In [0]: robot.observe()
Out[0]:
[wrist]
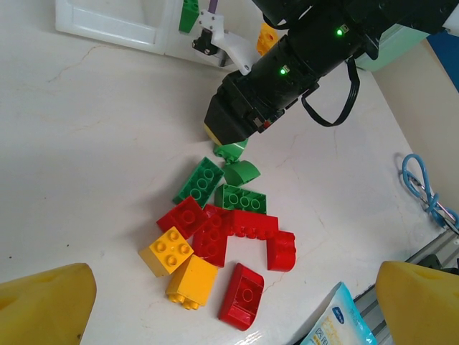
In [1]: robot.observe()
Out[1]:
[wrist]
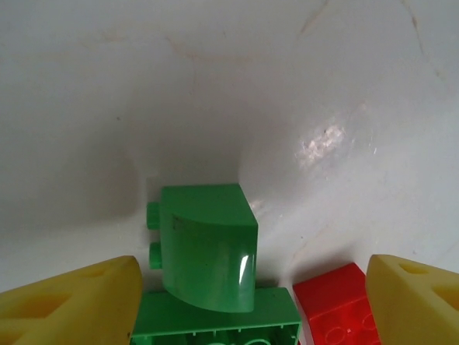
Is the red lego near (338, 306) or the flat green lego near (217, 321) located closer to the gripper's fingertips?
The flat green lego.
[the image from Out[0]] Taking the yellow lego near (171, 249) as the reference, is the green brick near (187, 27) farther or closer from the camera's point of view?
Farther.
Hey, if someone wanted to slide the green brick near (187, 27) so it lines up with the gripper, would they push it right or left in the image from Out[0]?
Right.
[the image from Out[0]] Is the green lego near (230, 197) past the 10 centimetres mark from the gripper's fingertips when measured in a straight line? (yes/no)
Yes.
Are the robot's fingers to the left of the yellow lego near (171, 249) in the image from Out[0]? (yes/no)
No.
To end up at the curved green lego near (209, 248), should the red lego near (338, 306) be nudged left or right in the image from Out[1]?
Left.
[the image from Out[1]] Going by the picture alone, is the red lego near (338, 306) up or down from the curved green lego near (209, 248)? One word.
Down.
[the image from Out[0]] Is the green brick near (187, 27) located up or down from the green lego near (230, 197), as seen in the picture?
Up.
